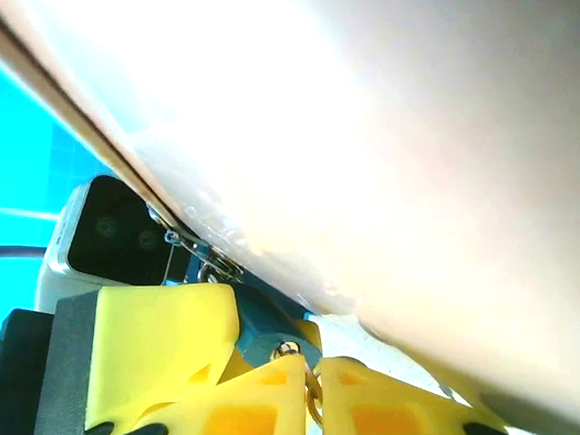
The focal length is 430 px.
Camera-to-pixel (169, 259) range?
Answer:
0.194 m
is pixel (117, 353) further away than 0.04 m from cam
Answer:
yes
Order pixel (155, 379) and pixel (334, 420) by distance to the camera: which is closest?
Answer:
pixel (334, 420)
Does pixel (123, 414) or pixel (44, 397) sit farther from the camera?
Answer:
pixel (44, 397)
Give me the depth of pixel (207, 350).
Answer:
0.100 m
